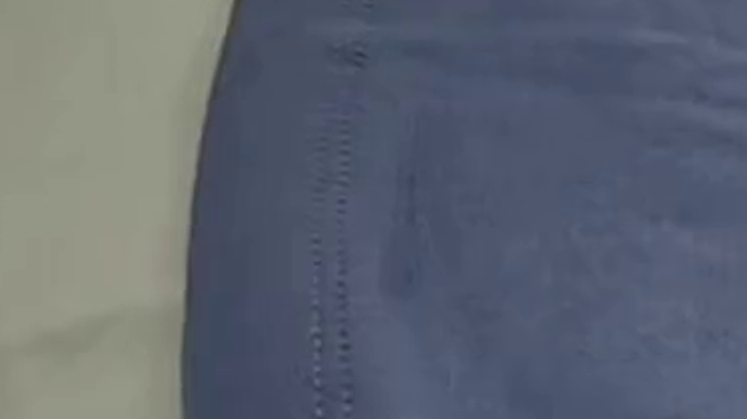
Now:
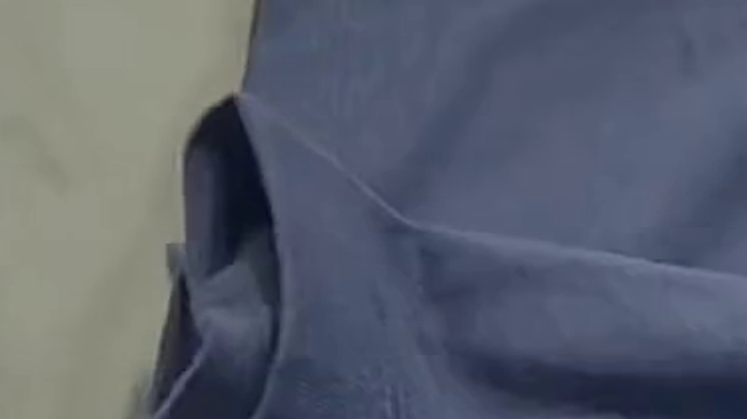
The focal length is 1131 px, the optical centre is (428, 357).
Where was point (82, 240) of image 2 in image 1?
out of view
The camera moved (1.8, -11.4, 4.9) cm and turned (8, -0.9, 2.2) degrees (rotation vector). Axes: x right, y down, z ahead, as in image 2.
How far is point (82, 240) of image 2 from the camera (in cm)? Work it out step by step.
In image 1: out of view, so can't triangulate
Estimated depth ≈ 19.8 cm
